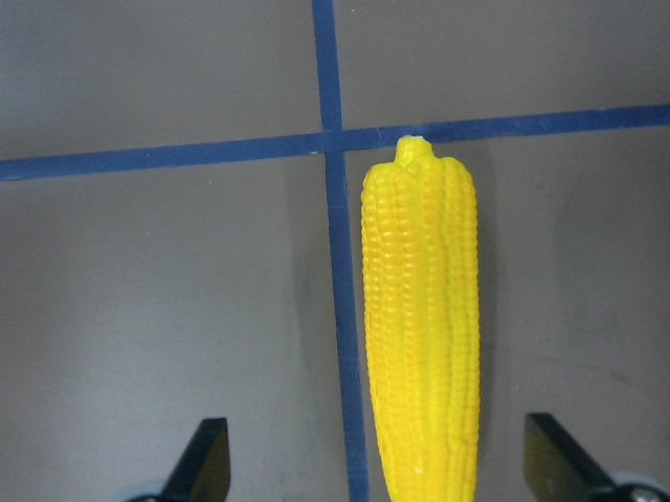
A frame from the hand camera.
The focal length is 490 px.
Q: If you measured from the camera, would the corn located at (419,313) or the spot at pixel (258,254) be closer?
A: The corn located at (419,313).
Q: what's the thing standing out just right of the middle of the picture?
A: it's a yellow ear of corn, probably a toy one.
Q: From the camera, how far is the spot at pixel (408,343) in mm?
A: 192 millimeters.
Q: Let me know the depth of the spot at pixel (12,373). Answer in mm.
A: 237 millimeters.
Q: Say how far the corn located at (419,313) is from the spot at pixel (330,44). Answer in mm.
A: 134 millimeters.
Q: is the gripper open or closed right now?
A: it's open
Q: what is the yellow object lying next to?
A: it's lying on the gray surface right next to a blue line.
